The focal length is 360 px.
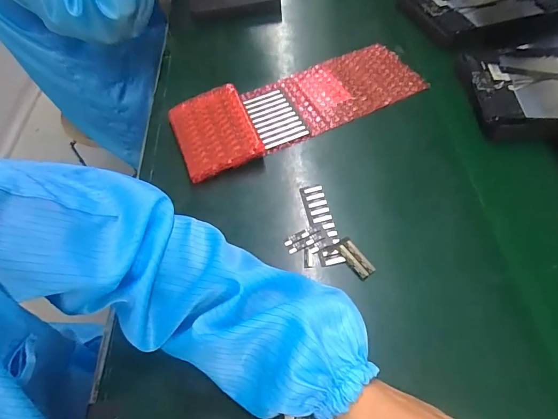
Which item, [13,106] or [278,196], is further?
[13,106]

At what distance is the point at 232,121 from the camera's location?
17.59 inches

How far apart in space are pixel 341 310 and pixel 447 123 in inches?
13.23

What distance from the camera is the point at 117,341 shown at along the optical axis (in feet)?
1.08

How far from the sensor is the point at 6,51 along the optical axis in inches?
25.98

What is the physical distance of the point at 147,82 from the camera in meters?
0.79

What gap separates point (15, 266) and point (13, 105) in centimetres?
62.0

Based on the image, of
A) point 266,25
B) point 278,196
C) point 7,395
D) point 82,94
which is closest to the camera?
point 7,395

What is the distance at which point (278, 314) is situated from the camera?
241 millimetres

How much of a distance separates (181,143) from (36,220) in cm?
23.2

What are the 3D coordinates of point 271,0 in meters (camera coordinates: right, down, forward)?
(-0.013, -0.357, 0.613)

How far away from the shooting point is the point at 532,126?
16.82 inches

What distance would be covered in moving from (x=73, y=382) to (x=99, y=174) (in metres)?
0.27

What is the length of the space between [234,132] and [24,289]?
0.28 meters

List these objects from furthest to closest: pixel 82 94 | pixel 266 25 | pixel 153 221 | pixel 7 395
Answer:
pixel 82 94, pixel 266 25, pixel 153 221, pixel 7 395

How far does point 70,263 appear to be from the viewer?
0.795 ft

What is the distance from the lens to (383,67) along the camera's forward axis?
0.52 metres

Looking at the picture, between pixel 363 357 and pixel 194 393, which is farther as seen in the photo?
pixel 194 393

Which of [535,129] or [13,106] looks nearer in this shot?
[535,129]

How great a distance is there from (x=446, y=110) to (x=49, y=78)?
0.69 metres

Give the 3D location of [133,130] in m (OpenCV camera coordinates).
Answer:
(-0.317, -0.172, 0.783)

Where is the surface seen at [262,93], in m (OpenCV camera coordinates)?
(-0.023, -0.162, 0.501)

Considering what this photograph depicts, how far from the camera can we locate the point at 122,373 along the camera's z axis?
318 mm
